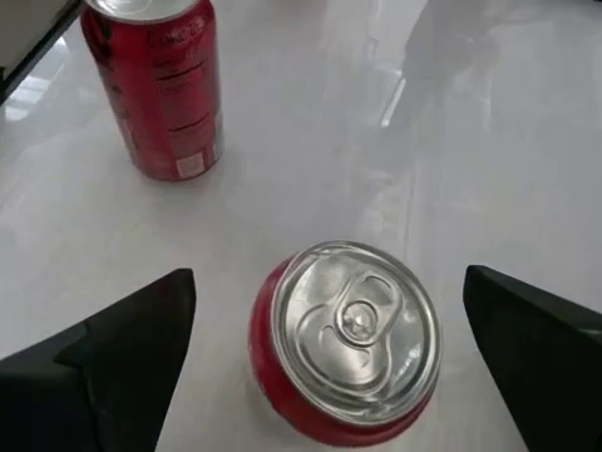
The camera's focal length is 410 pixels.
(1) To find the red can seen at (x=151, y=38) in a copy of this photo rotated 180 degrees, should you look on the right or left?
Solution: right
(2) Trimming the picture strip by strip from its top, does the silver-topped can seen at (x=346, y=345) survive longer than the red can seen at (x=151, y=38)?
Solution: yes
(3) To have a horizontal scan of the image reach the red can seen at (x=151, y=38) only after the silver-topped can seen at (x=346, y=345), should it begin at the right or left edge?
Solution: right
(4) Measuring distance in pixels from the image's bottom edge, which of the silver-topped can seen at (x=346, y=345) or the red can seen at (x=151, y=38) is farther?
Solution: the red can
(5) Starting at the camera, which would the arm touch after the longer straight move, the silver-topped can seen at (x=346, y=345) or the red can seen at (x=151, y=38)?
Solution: the red can
